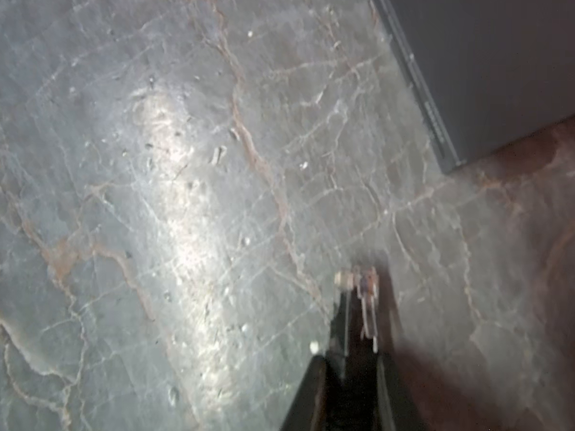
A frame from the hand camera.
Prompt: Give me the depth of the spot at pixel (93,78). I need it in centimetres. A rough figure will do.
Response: The camera is 12 cm from the spot at pixel (93,78).

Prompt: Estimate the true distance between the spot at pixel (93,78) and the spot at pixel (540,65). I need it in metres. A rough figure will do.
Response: I get 0.14 m.

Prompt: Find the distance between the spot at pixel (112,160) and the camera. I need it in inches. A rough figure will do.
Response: 5 in, roughly.

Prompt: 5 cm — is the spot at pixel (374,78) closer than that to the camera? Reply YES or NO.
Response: NO.

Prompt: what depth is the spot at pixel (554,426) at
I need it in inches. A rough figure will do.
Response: Roughly 3 in.

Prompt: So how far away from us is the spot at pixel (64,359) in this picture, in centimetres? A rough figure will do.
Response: Close to 12 cm.

